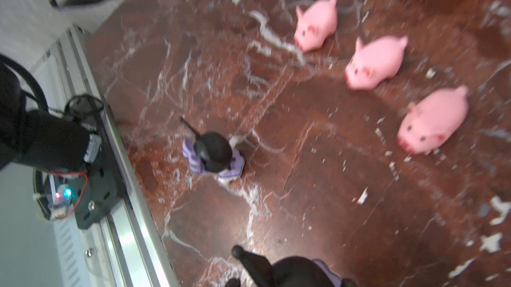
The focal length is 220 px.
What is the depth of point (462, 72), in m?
0.176
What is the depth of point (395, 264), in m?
0.157
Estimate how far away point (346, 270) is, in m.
0.167
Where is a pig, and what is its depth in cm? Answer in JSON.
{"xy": [436, 116], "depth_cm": 15.1}
